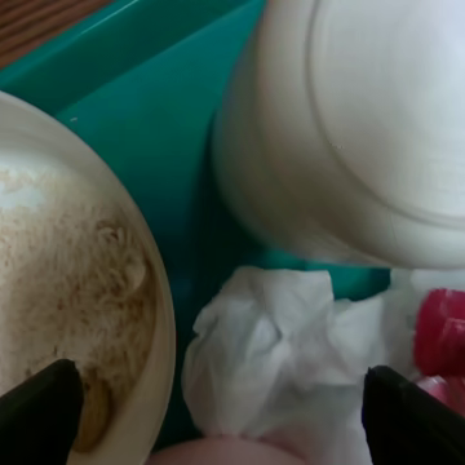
Along the gripper's pointing direction, would the teal plastic serving tray at (128,75) lie beyond a 0.17 m advance? No.
Check whether the teal plastic serving tray at (128,75) lies right of the TCP. No.
